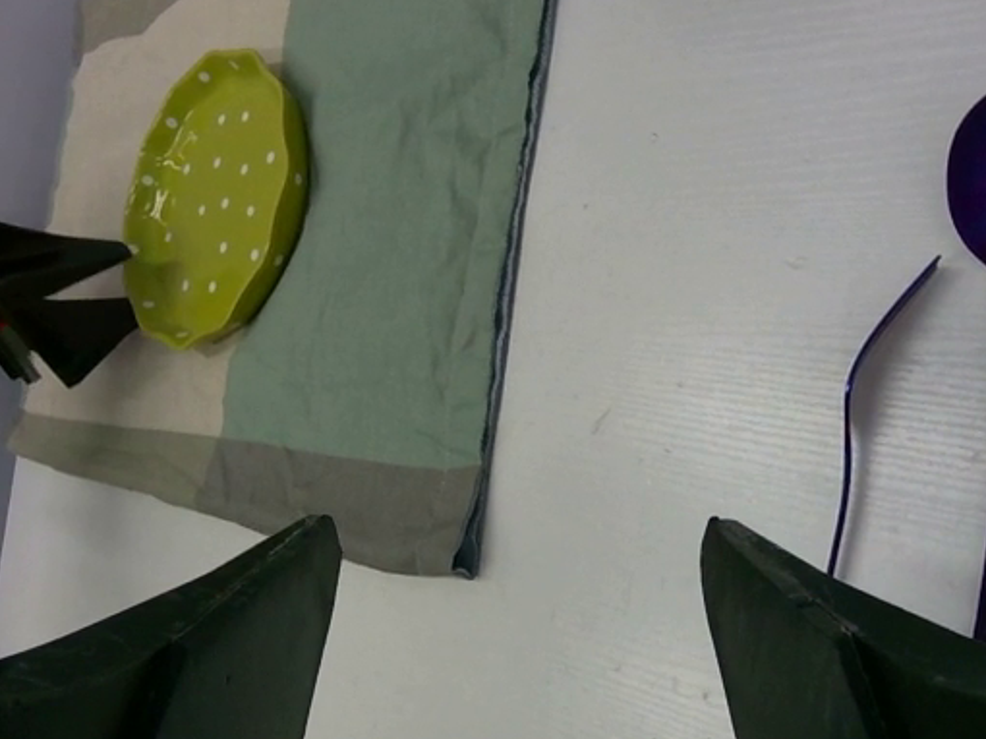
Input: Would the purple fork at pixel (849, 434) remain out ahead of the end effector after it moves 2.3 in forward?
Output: Yep.
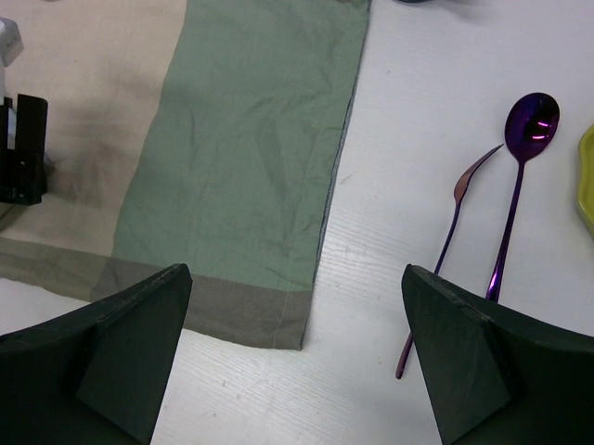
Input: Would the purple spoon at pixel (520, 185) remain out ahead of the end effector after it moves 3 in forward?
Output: Yep.
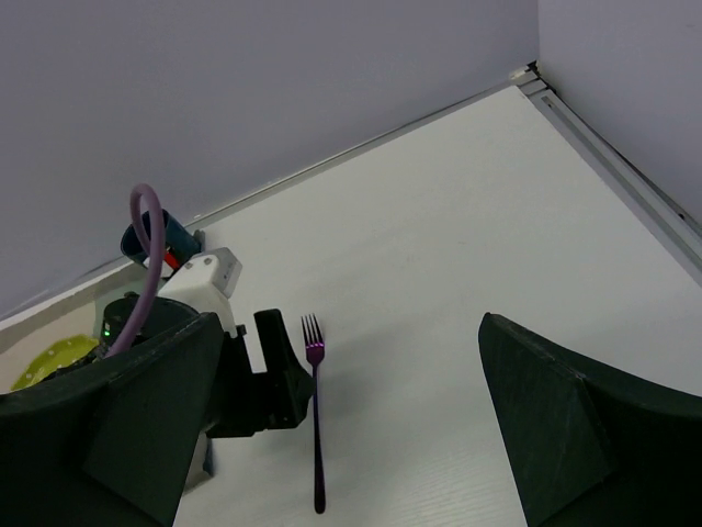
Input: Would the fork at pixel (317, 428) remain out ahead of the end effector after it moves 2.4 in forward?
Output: Yep.
